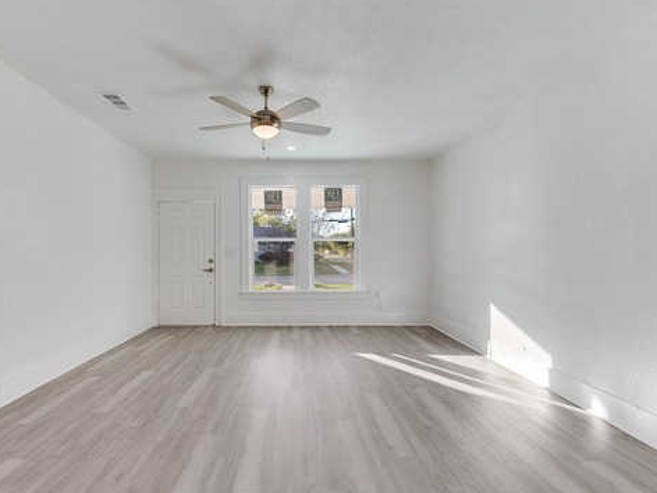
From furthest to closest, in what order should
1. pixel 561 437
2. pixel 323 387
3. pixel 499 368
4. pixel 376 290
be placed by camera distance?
pixel 376 290, pixel 499 368, pixel 323 387, pixel 561 437

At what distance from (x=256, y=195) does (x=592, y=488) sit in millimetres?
5305

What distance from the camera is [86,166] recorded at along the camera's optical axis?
13.2 ft

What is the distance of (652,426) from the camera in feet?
8.33

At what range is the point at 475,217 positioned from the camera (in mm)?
4927

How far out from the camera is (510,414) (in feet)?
9.72

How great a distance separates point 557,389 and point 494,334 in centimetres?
109

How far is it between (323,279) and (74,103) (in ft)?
13.7

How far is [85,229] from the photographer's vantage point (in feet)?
13.2

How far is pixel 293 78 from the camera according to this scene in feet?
10.3

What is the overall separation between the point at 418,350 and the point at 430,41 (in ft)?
11.1

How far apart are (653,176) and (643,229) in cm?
33

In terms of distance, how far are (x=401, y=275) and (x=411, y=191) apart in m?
1.36

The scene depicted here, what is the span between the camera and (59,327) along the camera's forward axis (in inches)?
139

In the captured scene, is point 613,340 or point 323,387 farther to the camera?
point 323,387

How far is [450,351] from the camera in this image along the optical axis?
188 inches

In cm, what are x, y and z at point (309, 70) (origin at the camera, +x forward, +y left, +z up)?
(303, 16, 138)

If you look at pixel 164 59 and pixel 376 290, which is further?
pixel 376 290

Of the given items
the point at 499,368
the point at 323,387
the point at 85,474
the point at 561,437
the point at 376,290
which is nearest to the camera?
the point at 85,474

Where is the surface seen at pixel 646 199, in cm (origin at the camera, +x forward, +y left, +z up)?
(262, -197, 29)

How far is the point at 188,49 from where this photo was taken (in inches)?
104

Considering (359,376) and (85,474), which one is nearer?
(85,474)

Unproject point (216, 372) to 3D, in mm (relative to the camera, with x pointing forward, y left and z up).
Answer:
(3711, 1112, -1235)
